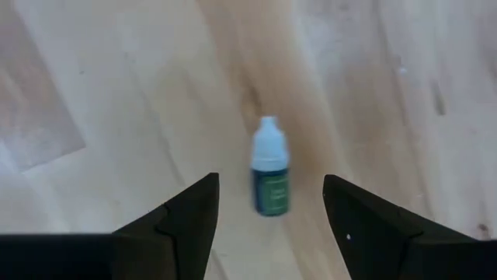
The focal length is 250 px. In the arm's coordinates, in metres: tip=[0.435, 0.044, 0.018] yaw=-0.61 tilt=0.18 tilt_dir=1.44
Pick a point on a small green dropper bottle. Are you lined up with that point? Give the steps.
Small green dropper bottle: pixel (271, 180)
Going straight down, the gripper lands at: (273, 182)
Error right in the image ≈ -0.001 m
Error up in the image ≈ 0.001 m
Image right, in the arm's axes = (cos(yaw), sin(yaw)) = (cos(-0.61), sin(-0.61)) = (0.820, -0.573)
Image up, in the arm's axes = (-sin(yaw), cos(yaw)) = (0.573, 0.820)
Move = error right × image right + error up × image up = -0.001 × (0.820, -0.573) + 0.001 × (0.573, 0.820) = (0.000, 0.001) m
Goal = tip + move = (0.435, 0.044) + (0.000, 0.001) = (0.435, 0.045) m
Length of the move = √(0.000² + 0.001²) = 0.001 m
Lined up (within 0.02 m)? 0.001 < 0.02, so yes
